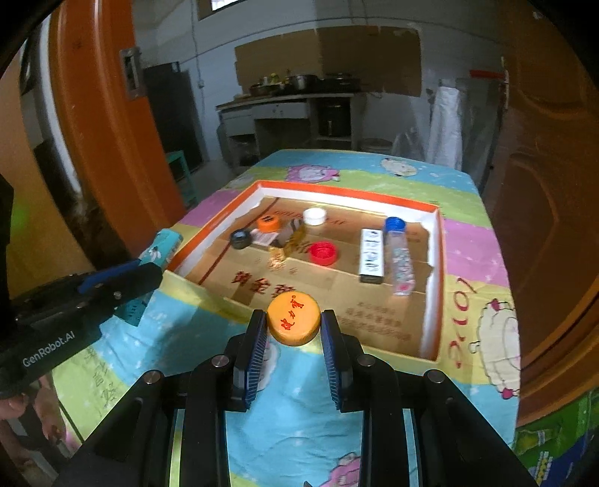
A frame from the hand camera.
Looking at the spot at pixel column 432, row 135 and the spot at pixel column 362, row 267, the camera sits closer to the spot at pixel column 362, row 267.
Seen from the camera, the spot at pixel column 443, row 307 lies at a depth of 16.7 cm.
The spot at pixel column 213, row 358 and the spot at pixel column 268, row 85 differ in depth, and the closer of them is the spot at pixel column 213, row 358.
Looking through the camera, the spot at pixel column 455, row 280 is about 22.3 cm away.
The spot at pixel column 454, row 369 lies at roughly 15.2 cm from the camera.
